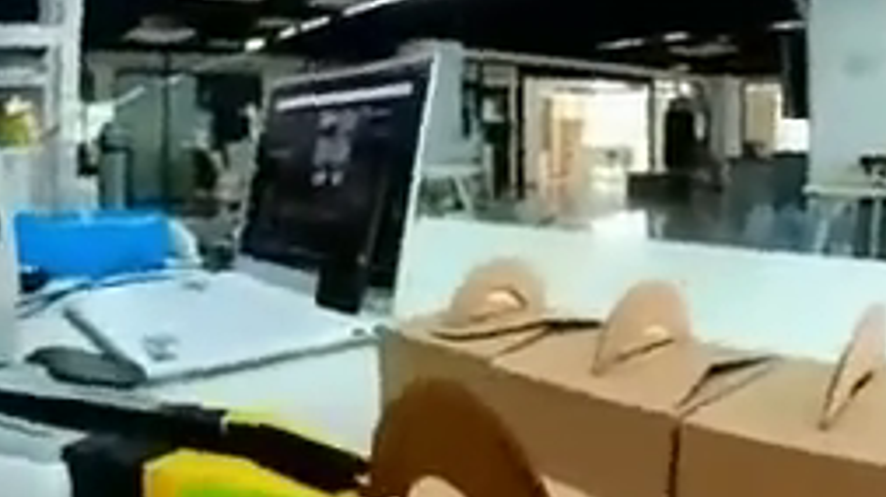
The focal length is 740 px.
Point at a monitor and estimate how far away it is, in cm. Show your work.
Location: (341, 131)
Edges: (314, 284), (355, 67)
Size in the image = √((355 − 314)² + (284 − 67)²) = 221 px
True size ≈ 23.7 cm
Depth = focal length × true size ÷ size in the image = 740 × 23.7 ÷ 221 = 79.4 cm
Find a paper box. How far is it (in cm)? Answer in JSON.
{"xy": [838, 456], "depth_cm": 20.5}
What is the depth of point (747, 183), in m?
5.003
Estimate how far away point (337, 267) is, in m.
0.706
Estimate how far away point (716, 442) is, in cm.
23.5
